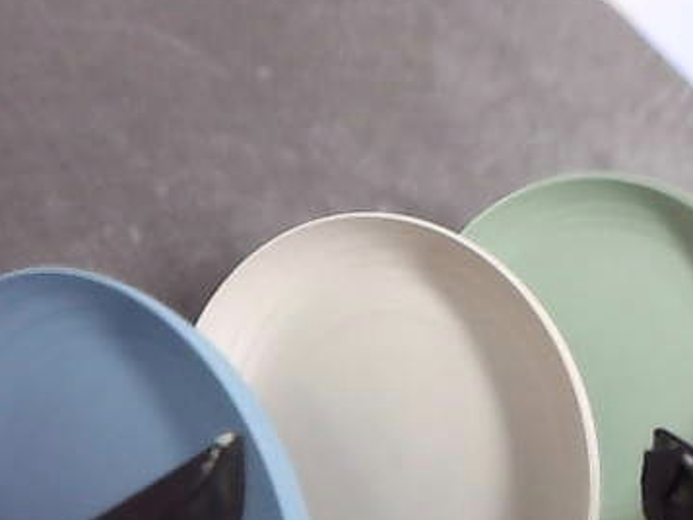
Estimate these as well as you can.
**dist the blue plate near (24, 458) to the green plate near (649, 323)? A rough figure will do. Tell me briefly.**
330 millimetres

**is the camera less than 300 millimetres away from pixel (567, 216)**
No

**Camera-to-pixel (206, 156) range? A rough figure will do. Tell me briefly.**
I'd say 600 millimetres.

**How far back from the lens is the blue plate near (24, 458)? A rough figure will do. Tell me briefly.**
Somewhere near 323 millimetres.

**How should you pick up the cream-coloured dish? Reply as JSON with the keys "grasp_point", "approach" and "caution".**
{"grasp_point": "the exposed raised rim", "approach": "come down from above with one finger on each side of the rim, then lift slowly", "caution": "avoid knocking the neighbouring dishes, which sit very close or overlap"}

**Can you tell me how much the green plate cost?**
No, I can't tell its price from a photo.

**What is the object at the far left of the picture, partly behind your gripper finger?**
It is a round blue plate with a raised rim.

